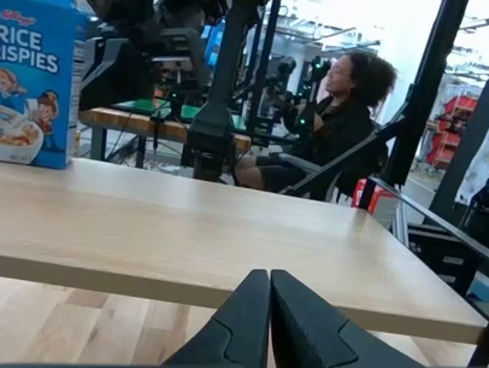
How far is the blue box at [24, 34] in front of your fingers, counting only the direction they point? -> 0.202m
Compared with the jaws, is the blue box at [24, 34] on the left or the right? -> Left
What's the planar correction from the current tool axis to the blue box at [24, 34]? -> Left 0.160m; up 0.086m
